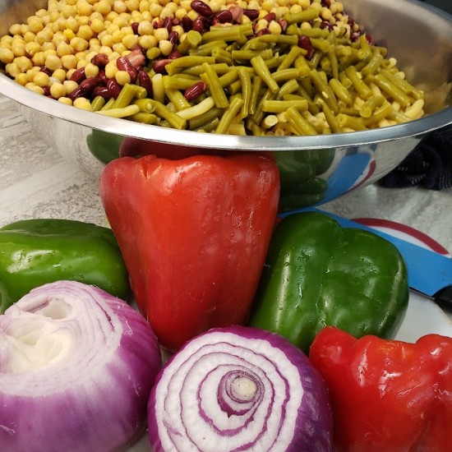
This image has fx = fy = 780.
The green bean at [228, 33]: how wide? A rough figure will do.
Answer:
0.01 meters.
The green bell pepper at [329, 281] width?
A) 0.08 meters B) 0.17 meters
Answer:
A
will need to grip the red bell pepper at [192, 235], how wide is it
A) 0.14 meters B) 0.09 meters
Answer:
B
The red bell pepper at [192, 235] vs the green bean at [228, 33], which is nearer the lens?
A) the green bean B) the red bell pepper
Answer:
B
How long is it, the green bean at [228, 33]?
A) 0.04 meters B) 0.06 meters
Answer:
A
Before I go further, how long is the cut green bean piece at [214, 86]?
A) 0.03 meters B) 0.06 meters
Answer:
A
